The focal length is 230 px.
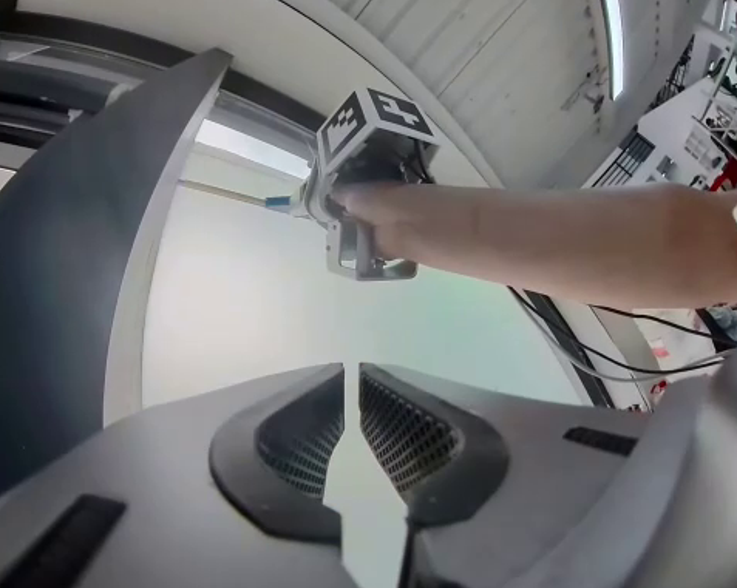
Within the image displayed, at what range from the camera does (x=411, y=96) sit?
3.067 ft

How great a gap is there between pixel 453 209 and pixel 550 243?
67 mm

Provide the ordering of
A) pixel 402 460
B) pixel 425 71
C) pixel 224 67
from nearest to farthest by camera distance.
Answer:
pixel 402 460 → pixel 224 67 → pixel 425 71

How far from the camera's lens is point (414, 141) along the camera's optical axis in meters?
0.162

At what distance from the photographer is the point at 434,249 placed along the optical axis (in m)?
0.169

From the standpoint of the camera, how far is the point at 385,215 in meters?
0.181

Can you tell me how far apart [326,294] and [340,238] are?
0.422 feet

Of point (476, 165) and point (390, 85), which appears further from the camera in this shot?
point (476, 165)

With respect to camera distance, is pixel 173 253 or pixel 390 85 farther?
pixel 390 85

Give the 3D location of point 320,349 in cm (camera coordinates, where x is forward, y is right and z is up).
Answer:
(26.0, -5.3, -6.3)

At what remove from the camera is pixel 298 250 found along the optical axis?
330 millimetres

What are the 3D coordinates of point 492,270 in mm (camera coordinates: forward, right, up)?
(152, 85, 14)

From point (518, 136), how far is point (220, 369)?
8.508 feet

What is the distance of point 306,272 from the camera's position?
31.6 centimetres

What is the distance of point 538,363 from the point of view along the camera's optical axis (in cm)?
81.2

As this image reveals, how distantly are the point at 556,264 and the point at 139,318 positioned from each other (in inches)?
11.96

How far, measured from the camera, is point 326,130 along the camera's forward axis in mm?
175

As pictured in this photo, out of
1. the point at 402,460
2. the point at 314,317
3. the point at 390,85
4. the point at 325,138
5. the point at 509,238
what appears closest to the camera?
the point at 402,460

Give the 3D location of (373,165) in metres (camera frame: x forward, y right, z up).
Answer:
(0.203, 0.006, 0.122)

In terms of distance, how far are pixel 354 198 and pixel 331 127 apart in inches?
2.68

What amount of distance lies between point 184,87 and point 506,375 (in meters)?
0.820

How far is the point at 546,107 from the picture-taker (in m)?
1.441

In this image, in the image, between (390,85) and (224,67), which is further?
(390,85)
